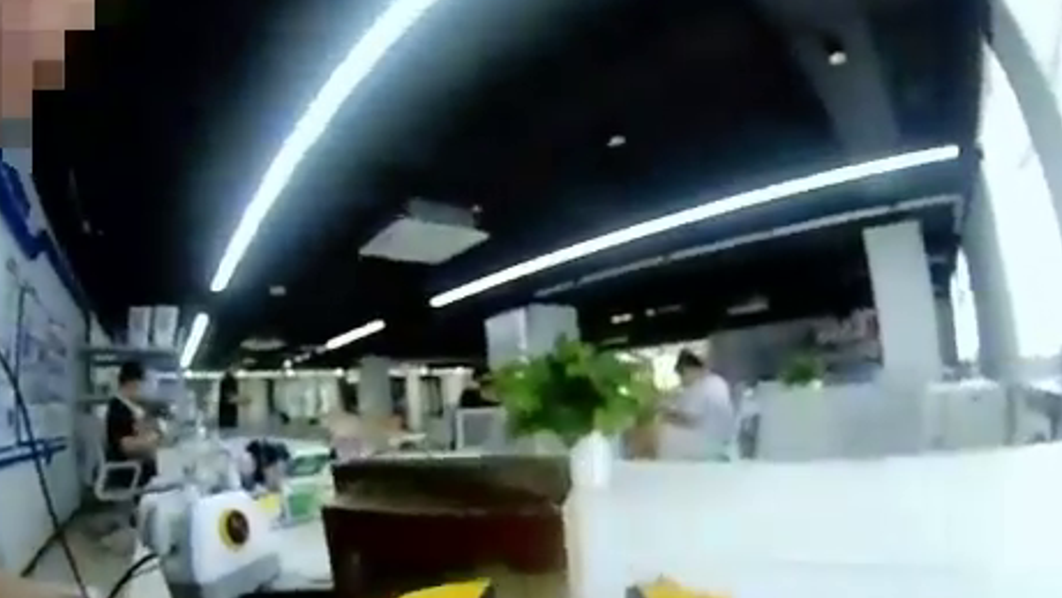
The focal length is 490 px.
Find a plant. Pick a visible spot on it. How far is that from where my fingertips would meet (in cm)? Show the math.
Where the fingertips would meet: pixel (594, 566), depth ≈ 12.8 cm
Plant: pixel (578, 389), depth ≈ 97.4 cm
Ahead = object depth − fingertip depth = 97.4 − 12.8 = 84.6 cm
Right of the fingertips ≈ 3.8 cm
Down from the fingertips ≈ -1.0 cm
Distance = √(ahead² + right² + down²) = √(84.6² + 3.8² + (-1.0)²) = 84.7 cm
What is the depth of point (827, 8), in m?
1.929
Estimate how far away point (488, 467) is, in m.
0.219
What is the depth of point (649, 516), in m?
0.757
